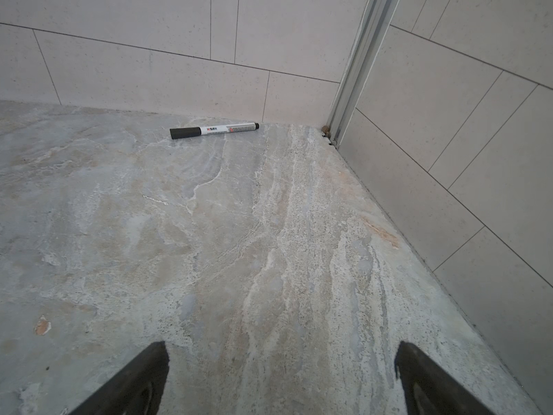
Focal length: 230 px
depth of the spot at pixel (186,67)
Depth: 37.2 centimetres.
Answer this for the image: the spot at pixel (47,379) closer to the camera than the spot at pixel (100,320)? Answer yes or no.
Yes
What's the length of the vector from the spot at pixel (100,320) to the spot at pixel (375,251)?
About 25.3 centimetres, straight-line.
Give me the range from the camera to the spot at pixel (375,251).
25.7 centimetres, roughly.
